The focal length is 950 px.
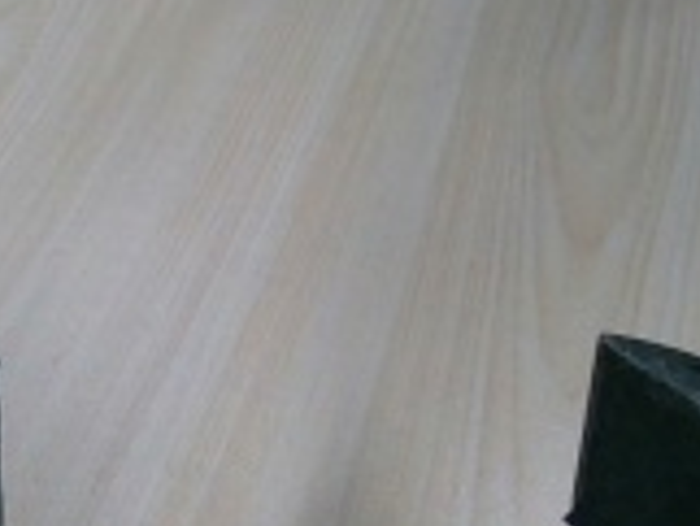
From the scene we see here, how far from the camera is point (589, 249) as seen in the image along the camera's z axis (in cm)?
23.0

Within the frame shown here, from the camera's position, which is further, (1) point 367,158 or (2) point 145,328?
(1) point 367,158

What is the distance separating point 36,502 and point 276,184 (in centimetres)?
9.9

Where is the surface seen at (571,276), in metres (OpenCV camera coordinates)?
(0.049, 0.003, 0.224)

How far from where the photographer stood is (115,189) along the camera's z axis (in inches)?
8.90

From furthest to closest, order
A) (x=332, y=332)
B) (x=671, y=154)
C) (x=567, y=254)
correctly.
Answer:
(x=671, y=154), (x=567, y=254), (x=332, y=332)

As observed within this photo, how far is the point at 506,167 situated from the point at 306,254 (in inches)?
2.35

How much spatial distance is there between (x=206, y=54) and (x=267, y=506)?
0.140 metres

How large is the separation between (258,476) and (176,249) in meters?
0.062

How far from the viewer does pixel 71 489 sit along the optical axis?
171 millimetres

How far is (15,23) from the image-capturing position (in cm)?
26.6

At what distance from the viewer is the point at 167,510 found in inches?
6.75

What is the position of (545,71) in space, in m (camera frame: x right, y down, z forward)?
(0.052, -0.052, 0.274)

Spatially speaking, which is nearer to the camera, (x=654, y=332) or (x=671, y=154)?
(x=654, y=332)

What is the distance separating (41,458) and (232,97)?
0.117 metres

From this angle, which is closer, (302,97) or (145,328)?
(145,328)

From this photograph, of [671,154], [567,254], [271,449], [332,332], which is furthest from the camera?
[671,154]

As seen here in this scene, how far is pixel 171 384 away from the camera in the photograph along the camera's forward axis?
0.190 meters

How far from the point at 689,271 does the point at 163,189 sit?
0.123 metres

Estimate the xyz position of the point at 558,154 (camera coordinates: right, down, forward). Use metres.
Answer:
(0.051, -0.027, 0.252)

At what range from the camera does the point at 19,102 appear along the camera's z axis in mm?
244

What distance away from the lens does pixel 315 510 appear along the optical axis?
0.176 m

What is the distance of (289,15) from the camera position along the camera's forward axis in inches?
11.06
